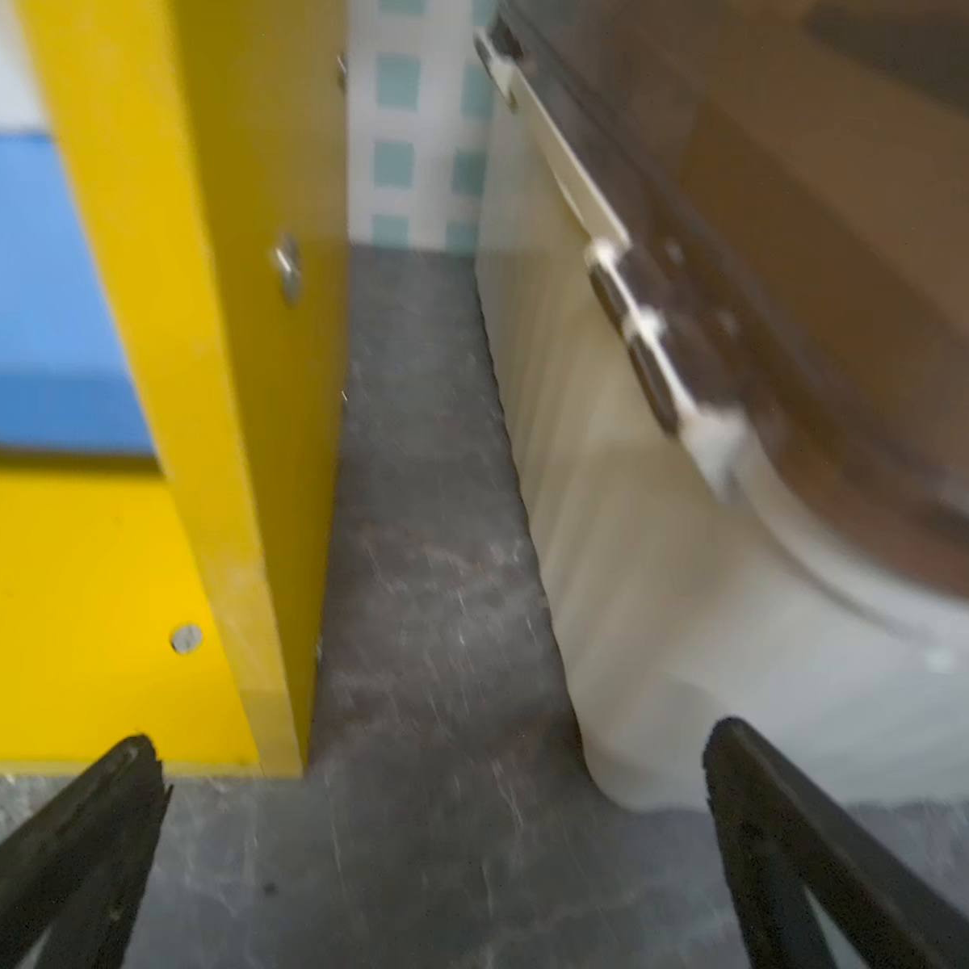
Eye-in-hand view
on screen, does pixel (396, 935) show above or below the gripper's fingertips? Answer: Pixel (396, 935) appears below the gripper's fingertips in the 2D image.
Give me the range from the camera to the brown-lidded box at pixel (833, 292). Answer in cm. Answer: Around 7.5 centimetres.
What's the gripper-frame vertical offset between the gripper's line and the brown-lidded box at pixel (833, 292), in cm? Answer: Looks like 7.5 centimetres up.
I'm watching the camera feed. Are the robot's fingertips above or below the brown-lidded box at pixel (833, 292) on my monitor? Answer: The robot's fingertips appear below the brown-lidded box at pixel (833, 292) in the shot.
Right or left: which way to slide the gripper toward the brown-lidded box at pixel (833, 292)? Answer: Hmm, right.
